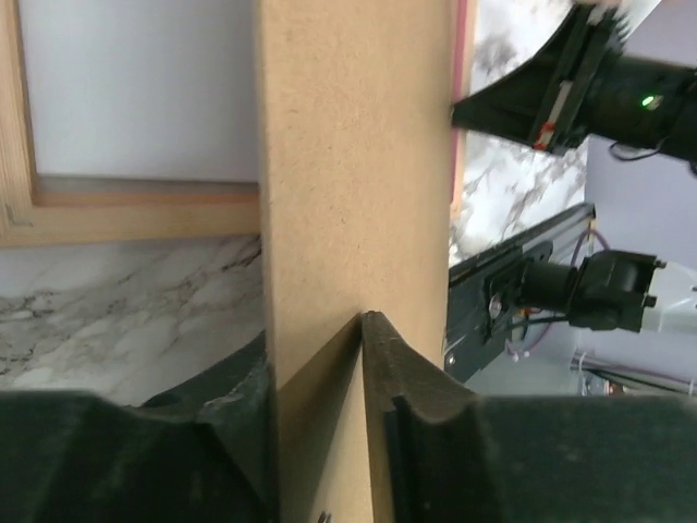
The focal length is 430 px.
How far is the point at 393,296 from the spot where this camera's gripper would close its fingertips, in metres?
0.04

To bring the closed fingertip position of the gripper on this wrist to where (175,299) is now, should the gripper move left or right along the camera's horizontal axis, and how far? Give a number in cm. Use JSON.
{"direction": "left", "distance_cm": 8.7}

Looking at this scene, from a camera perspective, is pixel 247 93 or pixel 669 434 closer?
pixel 669 434

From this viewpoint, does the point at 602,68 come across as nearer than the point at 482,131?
Yes

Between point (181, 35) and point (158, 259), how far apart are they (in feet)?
0.36

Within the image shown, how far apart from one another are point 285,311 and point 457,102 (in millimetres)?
314

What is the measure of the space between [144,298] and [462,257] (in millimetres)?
322

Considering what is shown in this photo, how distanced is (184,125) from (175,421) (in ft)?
0.68

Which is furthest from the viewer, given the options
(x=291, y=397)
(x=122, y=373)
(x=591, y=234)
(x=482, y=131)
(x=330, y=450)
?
(x=591, y=234)

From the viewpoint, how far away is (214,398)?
74mm

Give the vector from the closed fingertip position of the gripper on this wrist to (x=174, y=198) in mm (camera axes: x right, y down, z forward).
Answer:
(-83, -53, 67)

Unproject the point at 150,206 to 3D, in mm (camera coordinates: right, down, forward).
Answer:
(-98, -29, 207)

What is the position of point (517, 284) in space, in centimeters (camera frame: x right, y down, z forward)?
(21.2, 2.3, 54.1)

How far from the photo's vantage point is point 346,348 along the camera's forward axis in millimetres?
134

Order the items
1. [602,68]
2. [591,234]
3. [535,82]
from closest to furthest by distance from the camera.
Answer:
[602,68], [535,82], [591,234]

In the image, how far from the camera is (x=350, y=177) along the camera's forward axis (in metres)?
0.13

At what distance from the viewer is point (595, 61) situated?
0.924ft

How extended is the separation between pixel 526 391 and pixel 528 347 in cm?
7.8

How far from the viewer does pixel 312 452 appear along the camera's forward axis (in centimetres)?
11.3

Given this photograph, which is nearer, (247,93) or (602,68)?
(247,93)

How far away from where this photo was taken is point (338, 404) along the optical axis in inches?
5.08

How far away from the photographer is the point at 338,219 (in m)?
0.12

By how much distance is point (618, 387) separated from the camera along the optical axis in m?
0.87

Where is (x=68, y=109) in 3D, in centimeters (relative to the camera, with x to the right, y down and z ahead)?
(-11.9, -6.6, 17.8)

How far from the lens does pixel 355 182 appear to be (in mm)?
137

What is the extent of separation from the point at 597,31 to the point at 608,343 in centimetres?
67.5

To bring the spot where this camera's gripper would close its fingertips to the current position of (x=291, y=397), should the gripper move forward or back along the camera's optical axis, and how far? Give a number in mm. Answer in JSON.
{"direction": "back", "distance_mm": 49}
